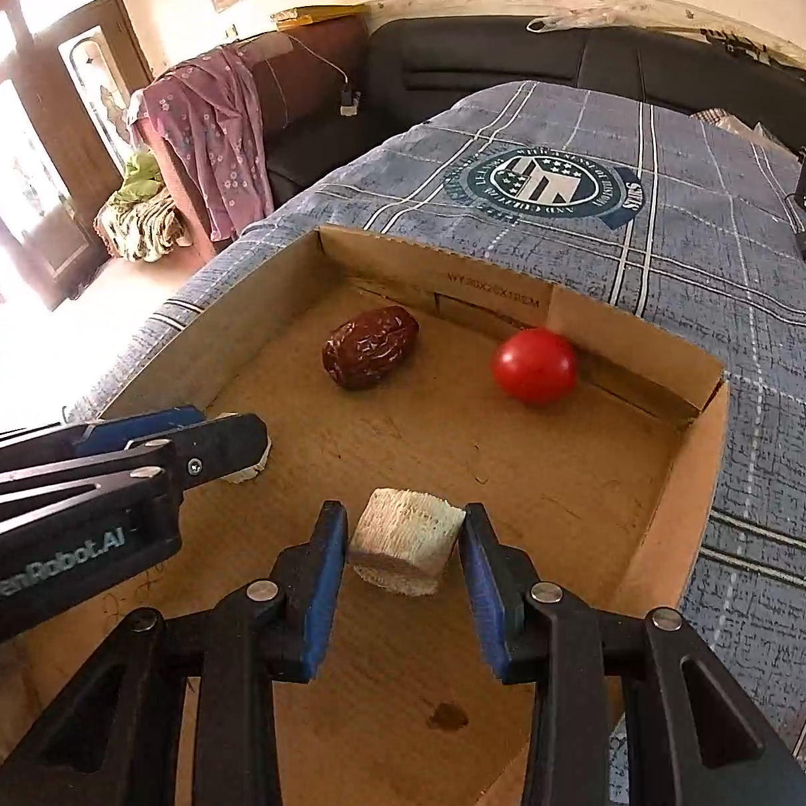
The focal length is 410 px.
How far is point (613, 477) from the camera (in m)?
0.133
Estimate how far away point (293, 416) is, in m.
0.172
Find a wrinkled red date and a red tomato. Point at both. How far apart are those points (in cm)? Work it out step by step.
Wrinkled red date: pixel (371, 345), depth ≈ 16.5 cm
Red tomato: pixel (534, 365), depth ≈ 14.1 cm
Gap across the image ≈ 6.0 cm
Depth gap = 16.5 - 14.1 = 2.4 cm
Straight-line distance = √(gap across the image² + depth gap²) = √(6.0² + 2.4²) = 6.5 cm
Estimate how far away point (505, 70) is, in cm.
89.6
